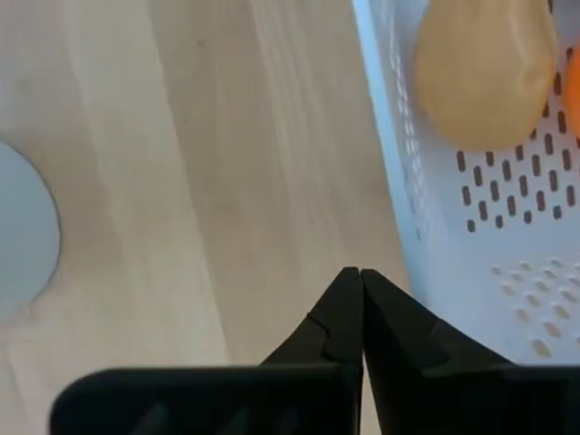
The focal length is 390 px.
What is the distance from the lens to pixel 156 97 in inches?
7.32

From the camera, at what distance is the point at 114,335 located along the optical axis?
220 millimetres

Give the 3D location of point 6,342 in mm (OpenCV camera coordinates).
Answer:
(-164, 73, 243)

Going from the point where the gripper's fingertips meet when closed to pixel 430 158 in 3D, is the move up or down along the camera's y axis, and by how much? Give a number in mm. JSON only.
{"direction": "up", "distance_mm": 44}

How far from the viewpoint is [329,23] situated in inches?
6.24

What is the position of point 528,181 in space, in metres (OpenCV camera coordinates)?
(0.093, -0.014, 0.144)

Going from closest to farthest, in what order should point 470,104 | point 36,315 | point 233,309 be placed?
1. point 470,104
2. point 233,309
3. point 36,315

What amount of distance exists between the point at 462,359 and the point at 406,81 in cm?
11.8

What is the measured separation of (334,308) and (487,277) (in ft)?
0.299

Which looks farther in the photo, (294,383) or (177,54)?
(177,54)

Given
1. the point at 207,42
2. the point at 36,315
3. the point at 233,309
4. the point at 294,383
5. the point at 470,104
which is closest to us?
the point at 294,383

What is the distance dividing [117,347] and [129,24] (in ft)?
0.536

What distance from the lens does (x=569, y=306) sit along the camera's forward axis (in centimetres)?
11.2

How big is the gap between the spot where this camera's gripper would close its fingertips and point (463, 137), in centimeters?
6.8

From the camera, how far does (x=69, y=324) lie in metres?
0.227

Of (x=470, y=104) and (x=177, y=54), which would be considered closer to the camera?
(x=470, y=104)

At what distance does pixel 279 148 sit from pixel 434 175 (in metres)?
0.067

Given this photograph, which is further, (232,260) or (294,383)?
(232,260)

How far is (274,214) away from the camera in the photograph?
18.1cm

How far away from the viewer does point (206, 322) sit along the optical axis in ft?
0.664

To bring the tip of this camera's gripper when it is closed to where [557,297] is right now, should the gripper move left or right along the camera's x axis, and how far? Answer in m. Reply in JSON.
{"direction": "right", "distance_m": 0.066}

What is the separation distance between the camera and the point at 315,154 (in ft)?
0.558

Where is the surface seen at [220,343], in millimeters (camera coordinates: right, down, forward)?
(-35, 64, 203)

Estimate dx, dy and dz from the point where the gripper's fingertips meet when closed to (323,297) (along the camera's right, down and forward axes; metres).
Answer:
(-0.014, -0.003, -0.023)

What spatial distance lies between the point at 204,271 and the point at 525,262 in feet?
0.471

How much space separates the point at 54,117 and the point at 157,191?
64 millimetres

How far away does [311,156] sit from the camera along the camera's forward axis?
0.561ft
